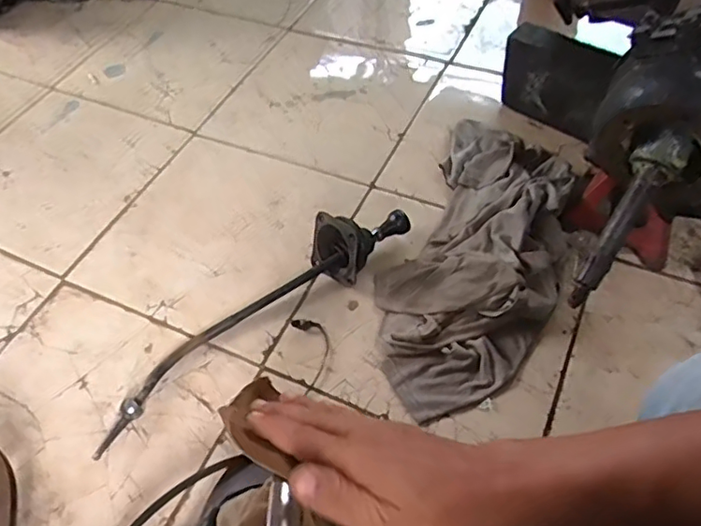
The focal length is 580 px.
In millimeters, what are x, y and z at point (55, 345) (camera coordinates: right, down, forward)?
(-469, 132, 915)

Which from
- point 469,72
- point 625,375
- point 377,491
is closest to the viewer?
point 377,491

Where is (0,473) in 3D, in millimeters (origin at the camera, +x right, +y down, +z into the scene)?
(-438, 263, 717)

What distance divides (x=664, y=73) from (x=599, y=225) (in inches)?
14.68

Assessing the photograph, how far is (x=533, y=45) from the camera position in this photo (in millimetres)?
1025

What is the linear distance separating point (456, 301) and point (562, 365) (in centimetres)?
17.2

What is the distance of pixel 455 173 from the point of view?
1.045m

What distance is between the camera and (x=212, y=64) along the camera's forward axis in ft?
4.170

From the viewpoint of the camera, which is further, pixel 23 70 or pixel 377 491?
pixel 23 70

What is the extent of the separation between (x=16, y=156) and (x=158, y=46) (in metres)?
0.402

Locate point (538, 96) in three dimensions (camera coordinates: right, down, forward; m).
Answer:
(0.347, -0.307, 1.091)

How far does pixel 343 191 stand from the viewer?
1.057 metres

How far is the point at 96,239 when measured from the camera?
3.353 ft

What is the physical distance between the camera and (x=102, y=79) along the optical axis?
1.264 m

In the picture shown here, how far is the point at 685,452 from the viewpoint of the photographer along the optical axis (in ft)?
1.033

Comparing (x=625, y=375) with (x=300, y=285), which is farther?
(x=300, y=285)

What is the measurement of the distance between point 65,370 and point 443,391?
57.4cm

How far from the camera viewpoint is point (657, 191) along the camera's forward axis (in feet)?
2.203

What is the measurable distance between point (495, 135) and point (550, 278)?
330 mm

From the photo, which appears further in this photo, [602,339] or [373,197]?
[373,197]

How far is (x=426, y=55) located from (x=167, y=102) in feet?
1.872

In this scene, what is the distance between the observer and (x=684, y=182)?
64.8 centimetres

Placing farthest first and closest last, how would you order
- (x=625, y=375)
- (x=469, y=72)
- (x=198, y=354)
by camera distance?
(x=469, y=72) > (x=198, y=354) > (x=625, y=375)
